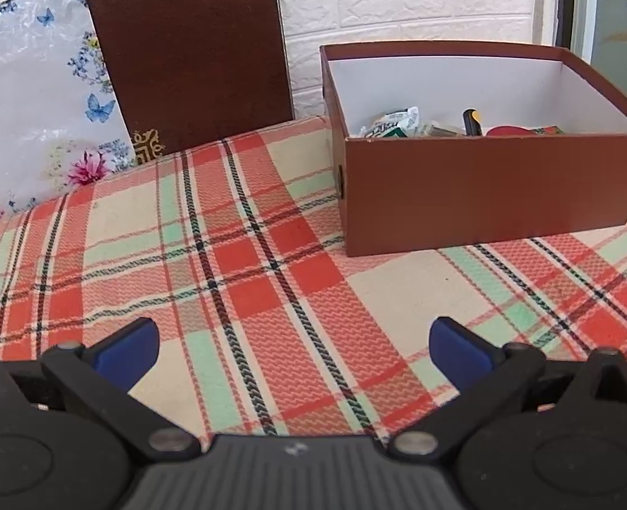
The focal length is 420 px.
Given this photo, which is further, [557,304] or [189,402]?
[557,304]

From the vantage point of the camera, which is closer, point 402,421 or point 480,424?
point 480,424

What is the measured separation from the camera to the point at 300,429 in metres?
0.222

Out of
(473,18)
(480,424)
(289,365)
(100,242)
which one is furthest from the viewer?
(473,18)

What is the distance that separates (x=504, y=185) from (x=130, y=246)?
0.313 m

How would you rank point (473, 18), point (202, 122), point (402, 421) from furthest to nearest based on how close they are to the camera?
point (473, 18) > point (202, 122) > point (402, 421)

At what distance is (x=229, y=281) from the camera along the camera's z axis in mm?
313

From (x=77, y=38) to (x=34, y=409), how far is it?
43.8 centimetres

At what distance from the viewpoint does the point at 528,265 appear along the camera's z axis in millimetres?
296

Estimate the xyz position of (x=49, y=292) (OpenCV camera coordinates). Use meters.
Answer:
(-0.229, 0.037, 0.310)

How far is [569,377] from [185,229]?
0.333m

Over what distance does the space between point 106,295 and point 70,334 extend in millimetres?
45

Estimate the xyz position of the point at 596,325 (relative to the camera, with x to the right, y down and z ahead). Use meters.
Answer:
(0.200, 0.053, 0.242)

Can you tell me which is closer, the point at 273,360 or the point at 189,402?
the point at 189,402

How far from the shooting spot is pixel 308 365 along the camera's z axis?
0.255m

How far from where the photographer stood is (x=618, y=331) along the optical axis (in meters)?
0.233

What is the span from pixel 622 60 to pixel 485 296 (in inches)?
34.29

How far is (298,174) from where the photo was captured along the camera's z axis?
398 millimetres

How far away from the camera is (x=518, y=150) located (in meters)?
0.247

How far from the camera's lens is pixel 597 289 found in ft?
0.875

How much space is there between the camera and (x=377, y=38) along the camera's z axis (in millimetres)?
510

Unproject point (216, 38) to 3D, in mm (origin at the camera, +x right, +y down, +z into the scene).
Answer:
(-107, -242, 413)

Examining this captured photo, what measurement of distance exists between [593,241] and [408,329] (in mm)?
197
